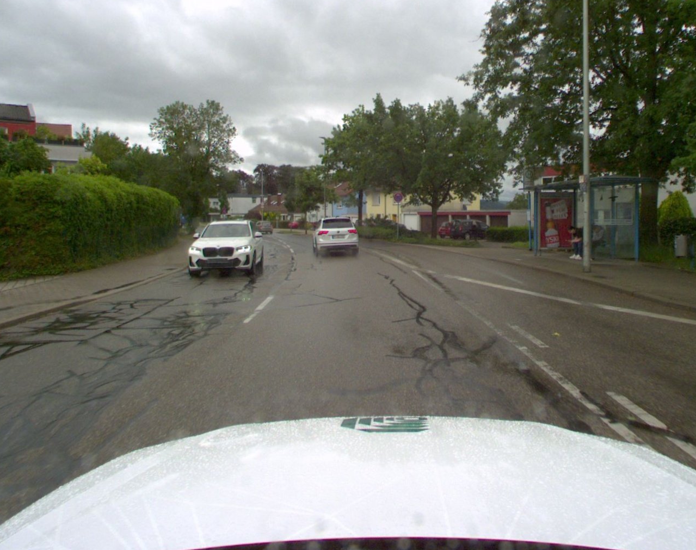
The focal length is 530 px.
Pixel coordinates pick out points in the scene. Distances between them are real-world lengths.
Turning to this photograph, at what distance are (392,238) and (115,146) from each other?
39515mm

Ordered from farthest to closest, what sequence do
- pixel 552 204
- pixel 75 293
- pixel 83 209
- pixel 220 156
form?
pixel 220 156 → pixel 552 204 → pixel 83 209 → pixel 75 293

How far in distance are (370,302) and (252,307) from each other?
2.18 metres

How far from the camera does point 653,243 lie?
1710 centimetres

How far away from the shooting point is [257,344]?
7.01 meters

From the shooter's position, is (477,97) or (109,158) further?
(109,158)

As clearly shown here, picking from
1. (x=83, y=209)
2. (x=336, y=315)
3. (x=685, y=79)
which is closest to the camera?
(x=336, y=315)

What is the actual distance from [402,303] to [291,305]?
2.11 meters

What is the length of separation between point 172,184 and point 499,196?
2805cm

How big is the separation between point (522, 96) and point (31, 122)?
4045cm

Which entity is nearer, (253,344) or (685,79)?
(253,344)

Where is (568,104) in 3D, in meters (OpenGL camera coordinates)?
(7.36, 5.58, -16.62)

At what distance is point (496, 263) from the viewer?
16484 millimetres

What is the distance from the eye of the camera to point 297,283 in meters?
13.2

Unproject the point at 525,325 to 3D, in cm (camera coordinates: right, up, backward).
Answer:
(245, -67, -721)

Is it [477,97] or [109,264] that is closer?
[477,97]

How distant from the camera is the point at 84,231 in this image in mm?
17251

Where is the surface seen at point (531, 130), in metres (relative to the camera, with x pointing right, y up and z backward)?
(6.21, 4.79, -17.04)

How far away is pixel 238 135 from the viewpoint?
51.1 metres

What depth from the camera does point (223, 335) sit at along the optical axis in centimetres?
753

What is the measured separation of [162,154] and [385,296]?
53.0m

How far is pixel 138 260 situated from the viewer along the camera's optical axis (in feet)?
70.9

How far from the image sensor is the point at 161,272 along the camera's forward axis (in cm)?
1730
